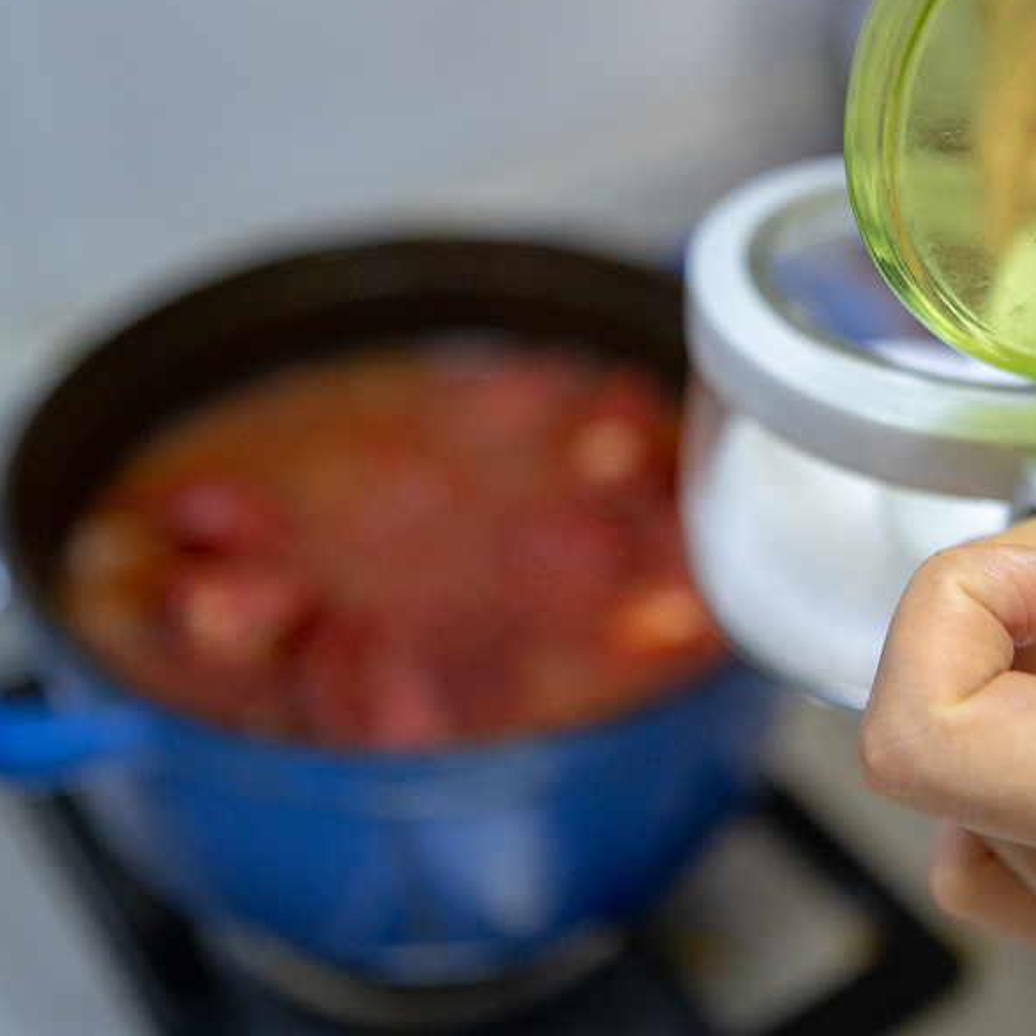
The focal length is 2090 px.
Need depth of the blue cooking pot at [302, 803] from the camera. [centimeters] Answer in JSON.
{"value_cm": 47.9}
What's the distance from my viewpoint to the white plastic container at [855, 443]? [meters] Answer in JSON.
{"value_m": 0.351}
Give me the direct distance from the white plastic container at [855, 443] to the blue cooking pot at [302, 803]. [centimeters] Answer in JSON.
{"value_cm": 19.2}
